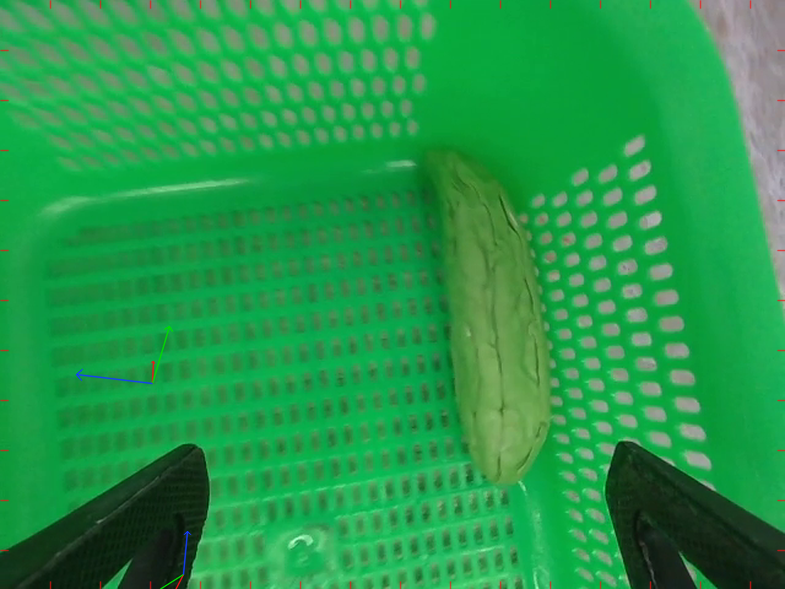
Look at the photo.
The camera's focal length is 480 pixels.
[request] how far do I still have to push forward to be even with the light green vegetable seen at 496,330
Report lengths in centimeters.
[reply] 8.2 cm
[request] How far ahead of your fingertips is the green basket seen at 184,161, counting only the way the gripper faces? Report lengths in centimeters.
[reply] 11.4 cm
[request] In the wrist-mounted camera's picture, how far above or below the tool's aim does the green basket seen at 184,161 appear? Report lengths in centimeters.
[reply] up by 3.9 cm
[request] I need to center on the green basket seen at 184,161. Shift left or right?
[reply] left
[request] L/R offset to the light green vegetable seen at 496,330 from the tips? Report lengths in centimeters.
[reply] right by 3.3 cm
